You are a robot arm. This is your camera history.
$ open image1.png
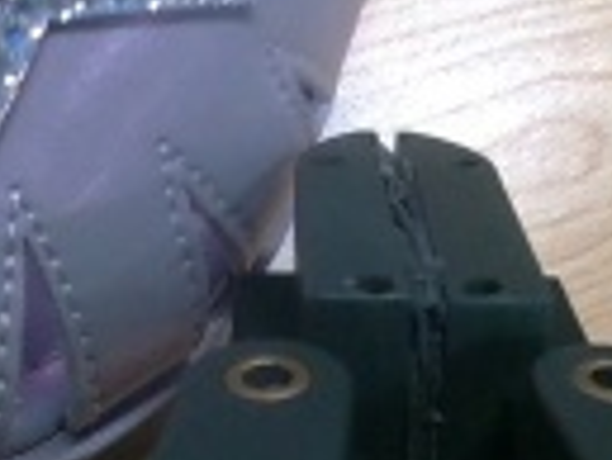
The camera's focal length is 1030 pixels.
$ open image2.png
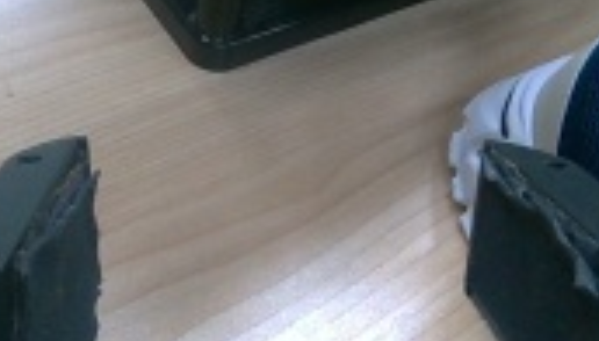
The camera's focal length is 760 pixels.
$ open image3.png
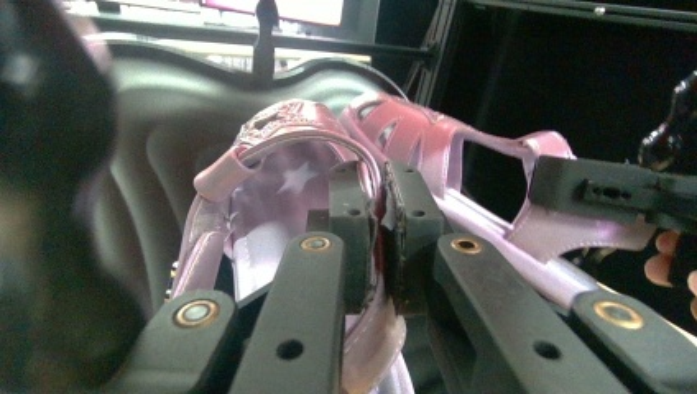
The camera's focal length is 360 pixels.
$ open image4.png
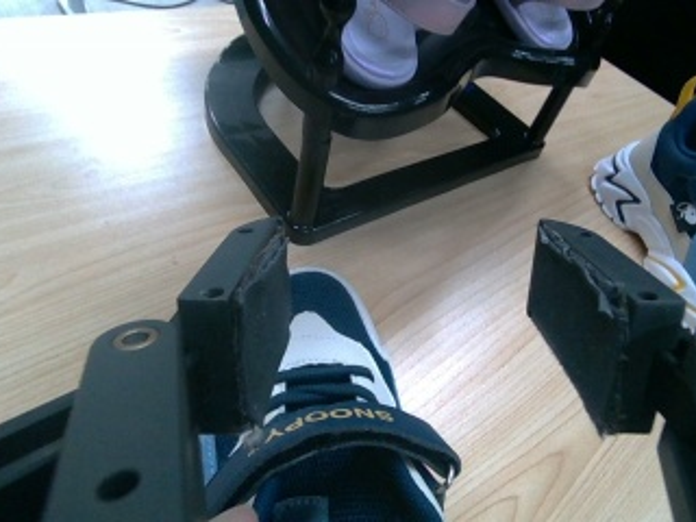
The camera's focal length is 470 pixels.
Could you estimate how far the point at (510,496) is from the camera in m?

0.227

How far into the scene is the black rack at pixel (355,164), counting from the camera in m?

0.367

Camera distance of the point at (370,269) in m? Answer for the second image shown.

0.250

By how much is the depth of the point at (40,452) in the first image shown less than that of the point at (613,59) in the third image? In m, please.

0.935

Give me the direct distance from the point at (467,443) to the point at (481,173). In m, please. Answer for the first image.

0.030

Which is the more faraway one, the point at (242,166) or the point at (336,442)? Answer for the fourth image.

point at (242,166)

